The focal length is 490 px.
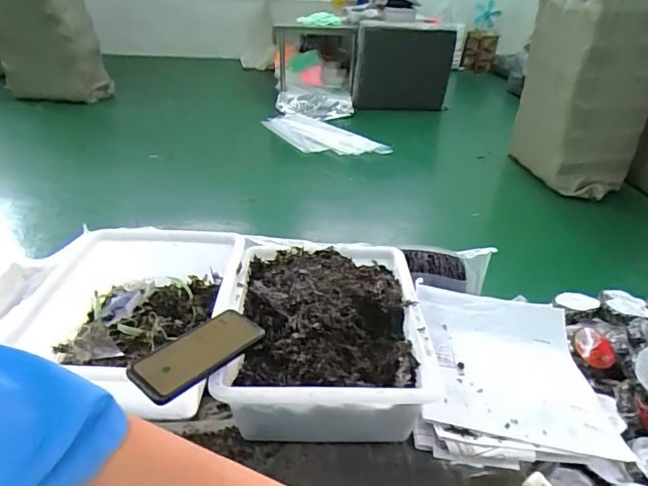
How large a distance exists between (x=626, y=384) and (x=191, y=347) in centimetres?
147.5

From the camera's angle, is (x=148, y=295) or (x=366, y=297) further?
(x=148, y=295)

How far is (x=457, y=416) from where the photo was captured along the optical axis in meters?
0.683

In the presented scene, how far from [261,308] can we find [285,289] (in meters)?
0.051

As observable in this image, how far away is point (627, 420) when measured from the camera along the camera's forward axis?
1.472 metres

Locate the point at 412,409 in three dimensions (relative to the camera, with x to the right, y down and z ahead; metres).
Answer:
(0.106, 0.201, 0.595)

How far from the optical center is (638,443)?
143.5 centimetres

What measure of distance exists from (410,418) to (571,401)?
28.8 cm

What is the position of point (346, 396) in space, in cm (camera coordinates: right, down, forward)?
(2.7, 18.0, 57.6)

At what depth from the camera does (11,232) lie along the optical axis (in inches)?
99.09

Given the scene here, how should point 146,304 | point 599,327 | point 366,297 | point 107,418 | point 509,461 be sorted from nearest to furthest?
point 107,418 < point 509,461 < point 366,297 < point 146,304 < point 599,327

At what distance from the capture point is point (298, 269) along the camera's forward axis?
2.648 feet

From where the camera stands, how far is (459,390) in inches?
28.84

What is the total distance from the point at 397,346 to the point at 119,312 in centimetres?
47.0

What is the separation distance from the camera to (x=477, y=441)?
0.639m

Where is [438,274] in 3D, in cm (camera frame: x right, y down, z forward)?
(23.8, 6.6, 102.8)

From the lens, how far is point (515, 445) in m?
0.644

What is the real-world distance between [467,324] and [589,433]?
26.5cm

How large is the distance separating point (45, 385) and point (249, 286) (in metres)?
0.455

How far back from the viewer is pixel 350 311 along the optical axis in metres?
0.719

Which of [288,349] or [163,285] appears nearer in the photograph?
[288,349]

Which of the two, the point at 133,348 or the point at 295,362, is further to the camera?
the point at 133,348

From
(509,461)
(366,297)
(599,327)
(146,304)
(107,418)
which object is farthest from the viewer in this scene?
(599,327)
